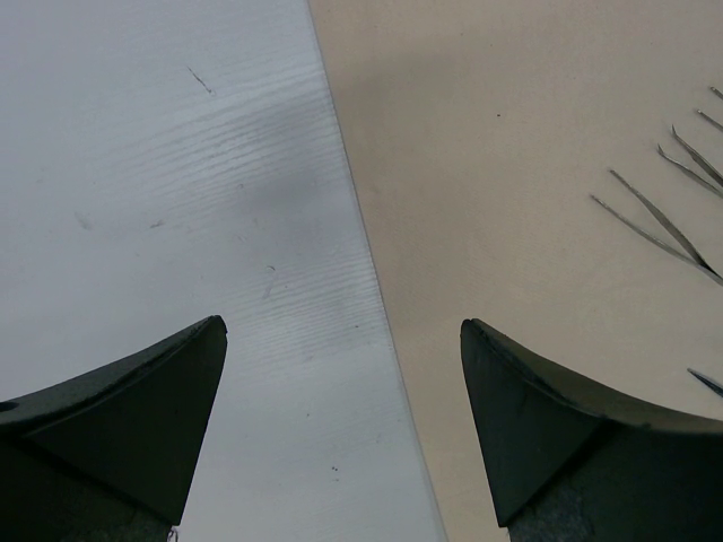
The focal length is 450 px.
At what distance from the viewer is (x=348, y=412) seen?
320 millimetres

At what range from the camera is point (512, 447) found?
10.0cm

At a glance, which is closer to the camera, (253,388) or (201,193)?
(201,193)

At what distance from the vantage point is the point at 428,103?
0.27m

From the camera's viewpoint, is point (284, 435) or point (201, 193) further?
point (284, 435)

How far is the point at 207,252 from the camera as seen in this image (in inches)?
10.84

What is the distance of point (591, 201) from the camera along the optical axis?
0.30 m

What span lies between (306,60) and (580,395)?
23.4cm

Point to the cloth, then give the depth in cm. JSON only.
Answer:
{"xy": [542, 169], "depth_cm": 28.7}

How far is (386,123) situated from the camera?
0.875ft

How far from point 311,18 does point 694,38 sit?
9.39 inches

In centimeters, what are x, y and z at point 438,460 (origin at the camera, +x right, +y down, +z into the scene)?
(6.1, 14.2, 34.1)

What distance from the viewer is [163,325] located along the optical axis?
0.28m

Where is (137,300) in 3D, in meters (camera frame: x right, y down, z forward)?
(-0.140, 0.016, 0.278)

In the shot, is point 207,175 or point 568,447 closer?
point 568,447

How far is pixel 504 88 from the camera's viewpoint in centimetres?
26.9

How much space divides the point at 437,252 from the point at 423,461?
0.540 ft

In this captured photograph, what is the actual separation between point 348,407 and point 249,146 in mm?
189
